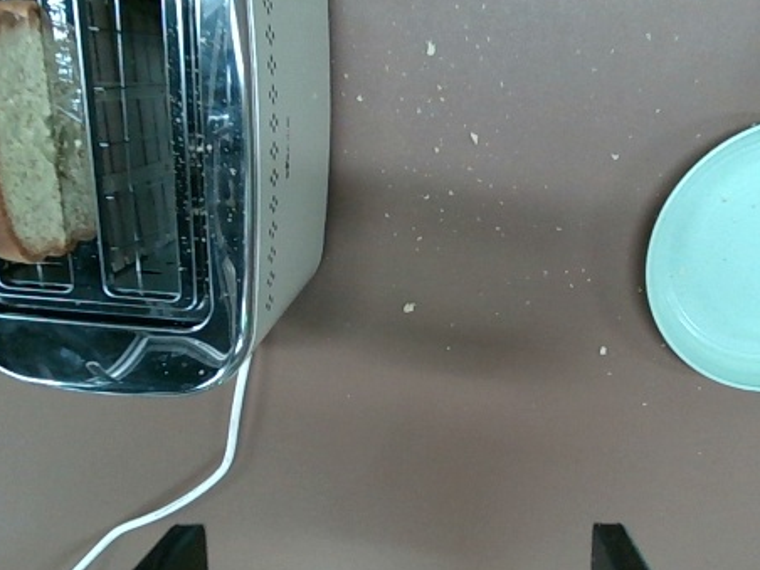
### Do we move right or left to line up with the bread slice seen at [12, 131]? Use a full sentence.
To bring the tool in line with the bread slice seen at [12, 131], nudge it left.

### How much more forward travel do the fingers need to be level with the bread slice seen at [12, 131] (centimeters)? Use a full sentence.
In the gripper's forward direction, the gap from the tips to the bread slice seen at [12, 131] measures 9.6 cm.

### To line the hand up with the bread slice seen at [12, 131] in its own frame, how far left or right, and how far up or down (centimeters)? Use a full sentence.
In gripper coordinates, pointing the fingers straight at the bread slice seen at [12, 131] calls for a shift of 15.6 cm to the left and 11.6 cm up.

